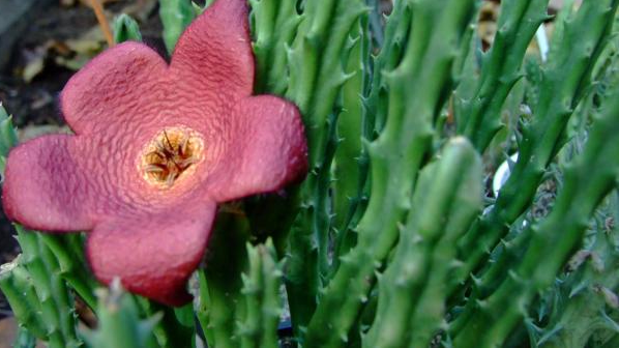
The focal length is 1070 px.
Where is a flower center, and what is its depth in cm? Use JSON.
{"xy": [170, 154], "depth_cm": 25.3}
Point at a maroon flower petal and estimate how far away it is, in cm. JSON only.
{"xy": [218, 47], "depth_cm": 25.8}
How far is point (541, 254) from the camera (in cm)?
25.0
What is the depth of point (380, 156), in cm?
23.8
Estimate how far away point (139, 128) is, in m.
0.260
